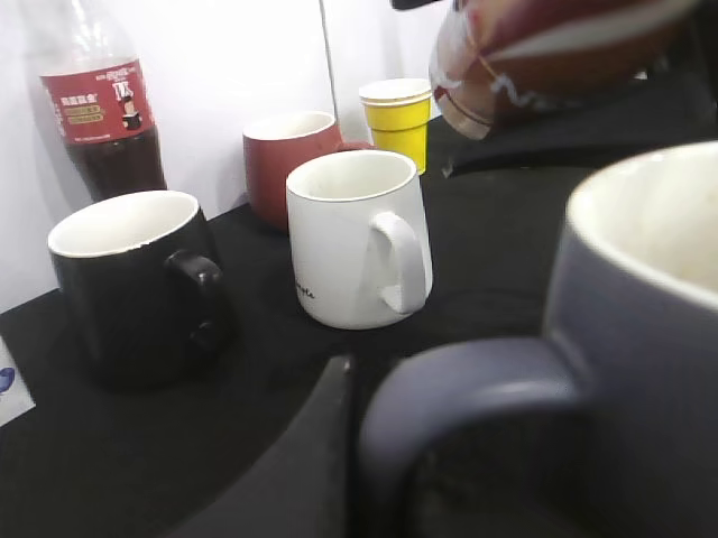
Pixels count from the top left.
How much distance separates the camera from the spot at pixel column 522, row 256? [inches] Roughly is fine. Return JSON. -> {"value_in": 15}
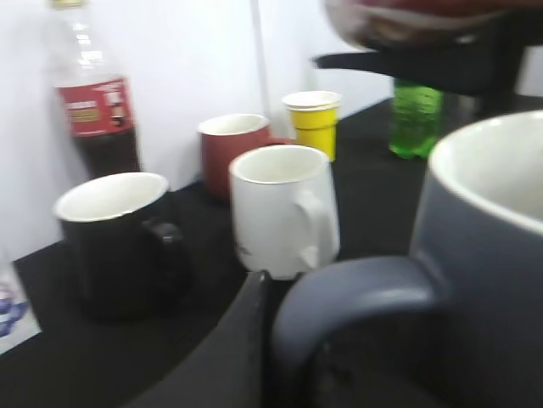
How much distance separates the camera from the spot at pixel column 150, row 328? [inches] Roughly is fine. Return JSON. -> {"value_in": 12}
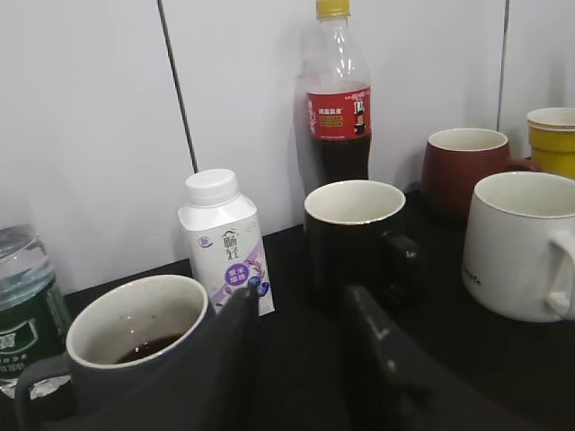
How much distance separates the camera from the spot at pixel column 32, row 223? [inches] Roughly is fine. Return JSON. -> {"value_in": 16}
